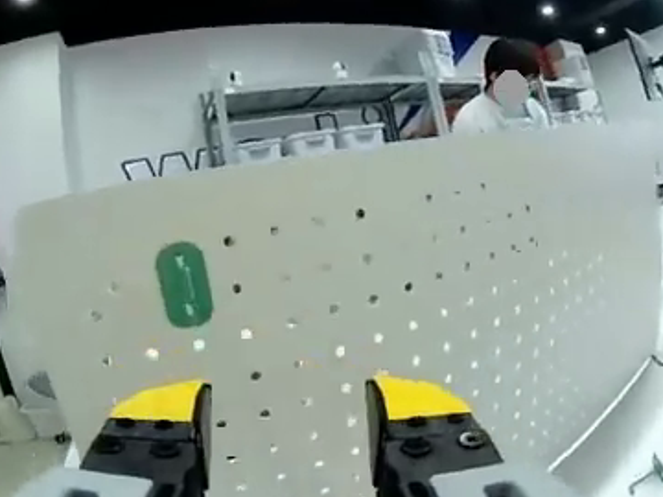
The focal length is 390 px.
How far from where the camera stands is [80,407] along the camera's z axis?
0.557 feet

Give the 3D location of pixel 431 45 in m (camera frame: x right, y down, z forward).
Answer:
(0.822, -1.530, 2.647)

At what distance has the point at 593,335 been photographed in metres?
0.353

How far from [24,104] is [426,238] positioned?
2606mm

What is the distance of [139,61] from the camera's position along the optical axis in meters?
2.288

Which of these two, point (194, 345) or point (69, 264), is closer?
point (69, 264)

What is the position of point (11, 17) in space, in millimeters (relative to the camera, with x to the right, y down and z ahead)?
(-2254, -1602, 1695)

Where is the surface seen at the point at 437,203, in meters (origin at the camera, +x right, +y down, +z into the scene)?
(0.070, -0.028, 0.250)

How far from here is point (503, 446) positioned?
11.88 inches

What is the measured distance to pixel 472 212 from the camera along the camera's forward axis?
26.3 centimetres

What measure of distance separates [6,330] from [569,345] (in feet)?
8.544

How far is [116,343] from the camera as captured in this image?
178mm

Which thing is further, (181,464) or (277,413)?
(277,413)

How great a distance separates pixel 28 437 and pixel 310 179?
255.3 cm

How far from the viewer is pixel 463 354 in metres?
0.268

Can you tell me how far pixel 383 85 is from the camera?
249.5 cm

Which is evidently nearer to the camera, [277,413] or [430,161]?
[277,413]

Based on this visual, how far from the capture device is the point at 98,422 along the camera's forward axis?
0.571 ft

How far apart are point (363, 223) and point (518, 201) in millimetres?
143

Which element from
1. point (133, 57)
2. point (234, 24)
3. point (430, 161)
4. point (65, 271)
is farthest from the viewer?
point (234, 24)

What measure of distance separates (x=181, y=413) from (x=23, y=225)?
0.148 m

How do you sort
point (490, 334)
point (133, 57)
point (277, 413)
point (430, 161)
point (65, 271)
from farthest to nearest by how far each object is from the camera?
point (133, 57), point (490, 334), point (430, 161), point (277, 413), point (65, 271)

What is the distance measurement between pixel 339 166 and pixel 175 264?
106 millimetres
